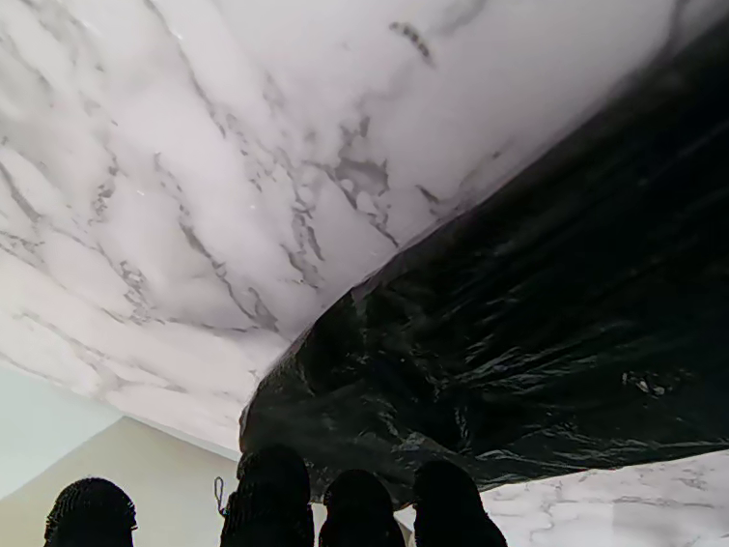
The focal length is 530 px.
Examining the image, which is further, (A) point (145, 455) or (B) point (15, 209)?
(A) point (145, 455)

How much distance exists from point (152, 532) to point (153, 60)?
43.3 centimetres

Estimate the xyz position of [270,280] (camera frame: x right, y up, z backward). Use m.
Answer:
(-0.026, -0.002, -0.146)

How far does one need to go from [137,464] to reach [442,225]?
1.428ft

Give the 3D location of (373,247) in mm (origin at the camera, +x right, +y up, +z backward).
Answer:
(2, 5, -116)

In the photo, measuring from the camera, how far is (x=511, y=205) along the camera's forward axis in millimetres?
89

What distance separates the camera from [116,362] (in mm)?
253

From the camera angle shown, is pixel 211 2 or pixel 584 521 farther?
pixel 584 521

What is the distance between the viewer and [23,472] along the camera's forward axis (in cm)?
40.0

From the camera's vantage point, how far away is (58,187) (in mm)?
136

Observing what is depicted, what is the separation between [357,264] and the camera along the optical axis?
12.2 cm

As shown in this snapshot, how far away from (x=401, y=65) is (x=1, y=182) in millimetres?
119

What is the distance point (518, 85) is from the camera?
0.08 meters

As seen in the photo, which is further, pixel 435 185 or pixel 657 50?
pixel 435 185

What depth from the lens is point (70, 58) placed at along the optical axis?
99 mm

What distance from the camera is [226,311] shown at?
0.561ft

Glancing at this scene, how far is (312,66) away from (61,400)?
17.49 inches

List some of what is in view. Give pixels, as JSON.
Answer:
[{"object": "bag", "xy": [620, 280]}]
